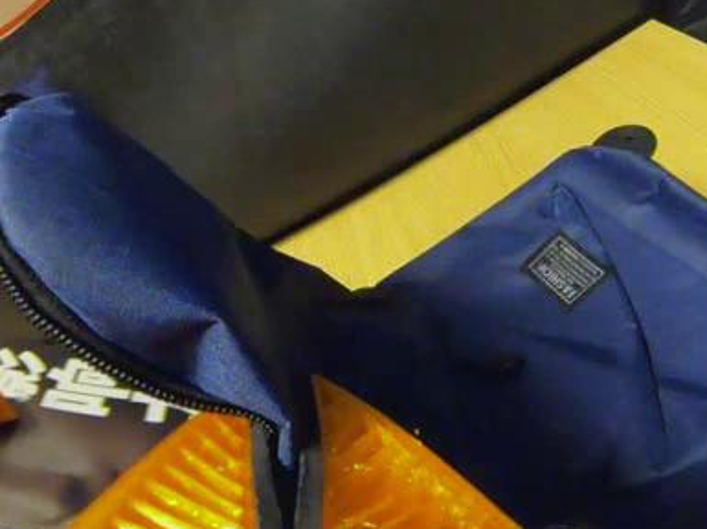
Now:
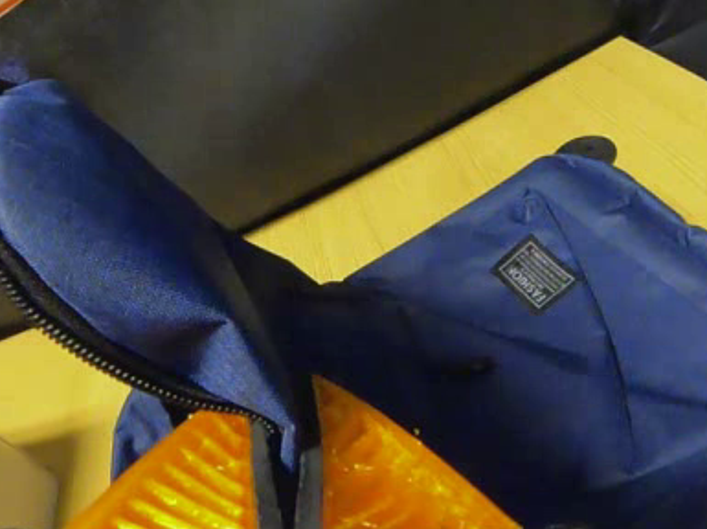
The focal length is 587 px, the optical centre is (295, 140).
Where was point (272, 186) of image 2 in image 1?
[304, 190]
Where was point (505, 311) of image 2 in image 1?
[536, 308]
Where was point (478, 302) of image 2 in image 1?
[508, 300]
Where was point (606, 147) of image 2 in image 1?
[645, 135]
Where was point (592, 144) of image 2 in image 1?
[630, 132]
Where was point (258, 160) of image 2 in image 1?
[287, 165]
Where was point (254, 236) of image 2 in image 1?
[284, 243]
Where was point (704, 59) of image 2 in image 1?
out of view
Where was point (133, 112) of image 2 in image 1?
[156, 123]
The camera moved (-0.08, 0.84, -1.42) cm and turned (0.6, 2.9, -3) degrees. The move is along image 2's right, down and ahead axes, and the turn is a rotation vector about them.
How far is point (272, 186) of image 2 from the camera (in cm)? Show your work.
Same point in image 1: (304, 190)
Lens distortion: too large to triangulate
Depth by eye ≈ 54.4 cm
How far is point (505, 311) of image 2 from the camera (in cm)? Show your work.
Same point in image 1: (536, 308)
Lens distortion: too large to triangulate
Depth by eye ≈ 31.1 cm
